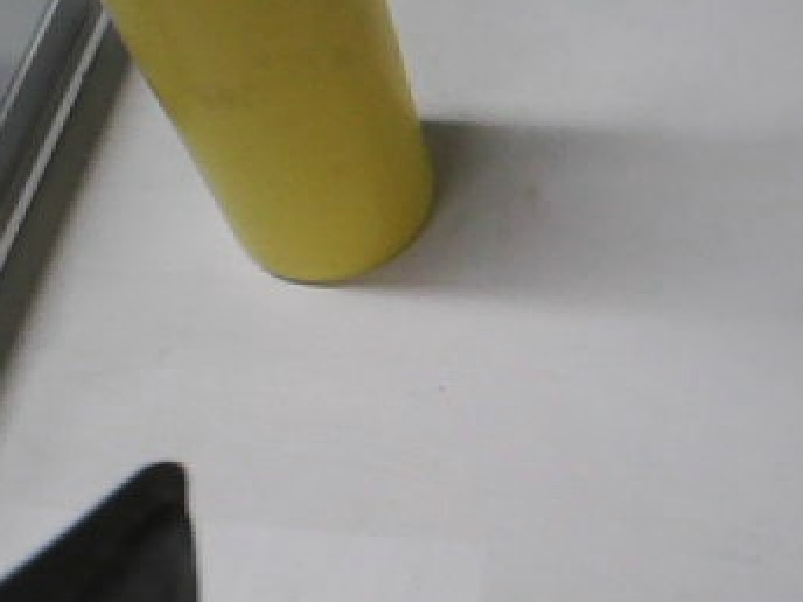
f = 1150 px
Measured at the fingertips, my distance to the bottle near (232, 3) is 0.156 m.
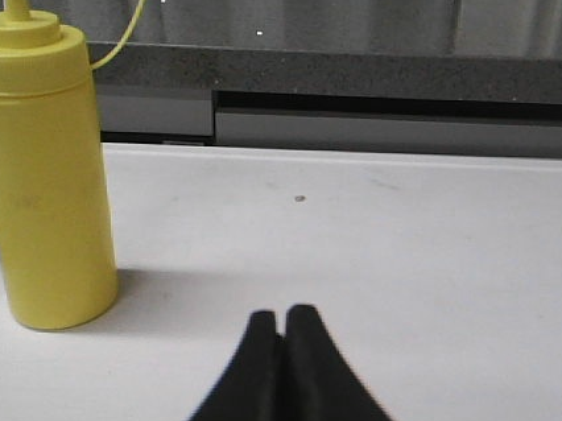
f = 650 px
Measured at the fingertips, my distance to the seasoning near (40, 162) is 0.243 m.
